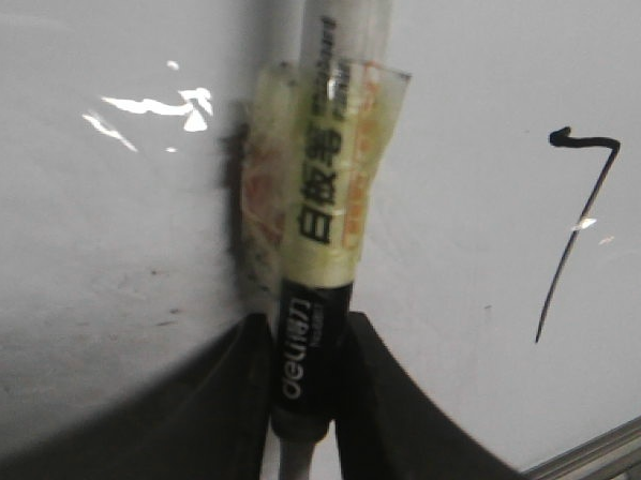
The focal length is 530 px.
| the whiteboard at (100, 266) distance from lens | 9.4 cm |
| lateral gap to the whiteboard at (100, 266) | 3.6 cm left |
